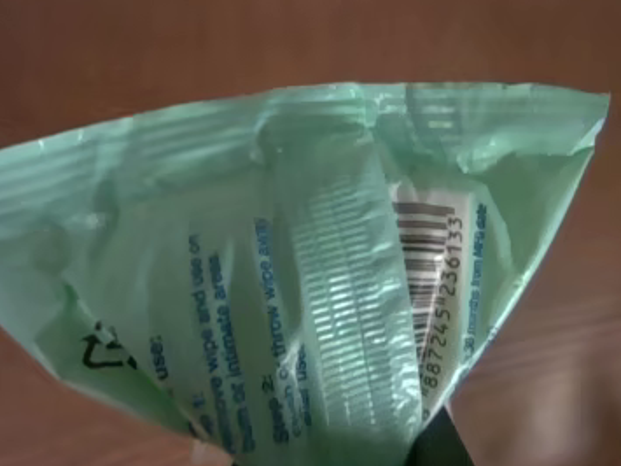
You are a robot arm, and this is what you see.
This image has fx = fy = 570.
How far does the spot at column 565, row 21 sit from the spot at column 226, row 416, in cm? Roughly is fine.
42 cm
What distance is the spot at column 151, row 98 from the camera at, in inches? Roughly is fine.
12 in
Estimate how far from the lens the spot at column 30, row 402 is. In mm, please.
301 mm
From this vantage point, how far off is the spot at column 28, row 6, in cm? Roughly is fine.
30 cm
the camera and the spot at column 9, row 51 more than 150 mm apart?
Yes
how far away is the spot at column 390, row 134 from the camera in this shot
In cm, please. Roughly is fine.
12 cm
